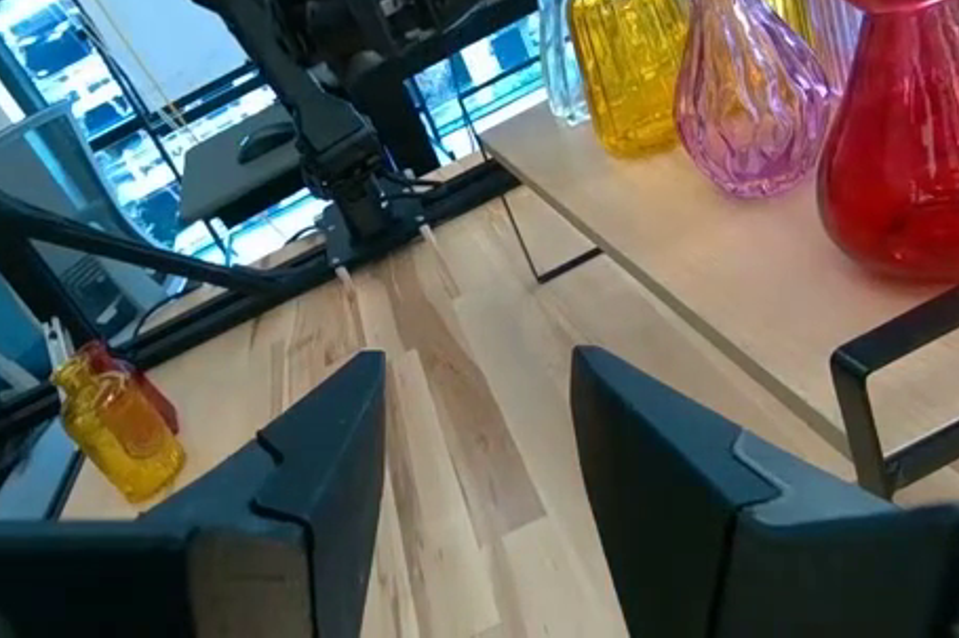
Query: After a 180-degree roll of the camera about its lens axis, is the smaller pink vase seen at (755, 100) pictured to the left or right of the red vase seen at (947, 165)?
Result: right
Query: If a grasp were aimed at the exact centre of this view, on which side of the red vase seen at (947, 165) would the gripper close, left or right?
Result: left
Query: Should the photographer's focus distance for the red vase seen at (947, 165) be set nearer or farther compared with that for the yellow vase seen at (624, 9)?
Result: nearer
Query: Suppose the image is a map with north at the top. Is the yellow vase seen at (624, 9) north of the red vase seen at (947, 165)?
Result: yes
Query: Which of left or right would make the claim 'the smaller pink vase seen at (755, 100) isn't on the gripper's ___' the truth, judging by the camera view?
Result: left
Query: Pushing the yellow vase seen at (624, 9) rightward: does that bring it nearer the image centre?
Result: no
